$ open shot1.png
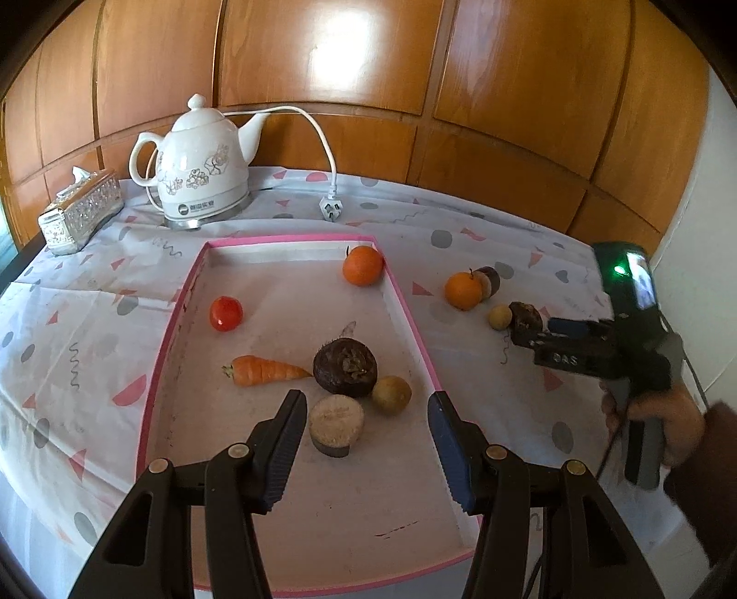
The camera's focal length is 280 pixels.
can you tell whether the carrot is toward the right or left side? left
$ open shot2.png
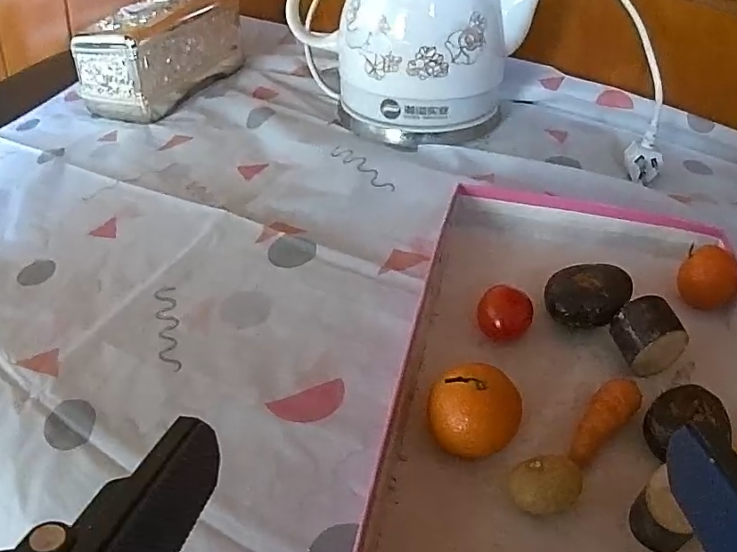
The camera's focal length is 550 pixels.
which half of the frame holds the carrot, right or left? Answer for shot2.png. right
